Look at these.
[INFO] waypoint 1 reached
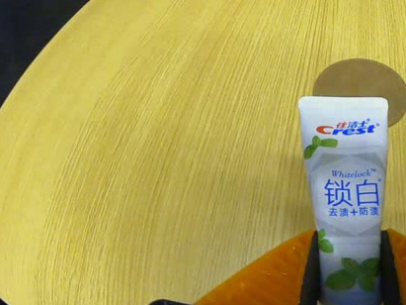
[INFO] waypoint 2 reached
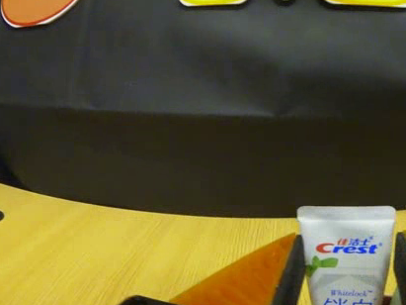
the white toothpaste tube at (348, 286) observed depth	13 cm.
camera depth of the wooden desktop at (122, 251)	36 cm.
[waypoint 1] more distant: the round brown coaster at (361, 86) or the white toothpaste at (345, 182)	The round brown coaster.
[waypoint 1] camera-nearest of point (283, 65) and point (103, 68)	Point (283, 65).
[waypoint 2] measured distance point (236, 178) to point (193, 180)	6 cm.
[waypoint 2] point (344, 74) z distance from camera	35 cm.
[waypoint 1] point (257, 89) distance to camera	28 cm.
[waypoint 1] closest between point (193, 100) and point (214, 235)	Point (214, 235).
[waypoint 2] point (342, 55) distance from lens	34 cm.
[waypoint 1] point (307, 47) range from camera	30 cm.
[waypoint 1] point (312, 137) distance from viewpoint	12 cm.
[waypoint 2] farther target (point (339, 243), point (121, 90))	Point (121, 90).
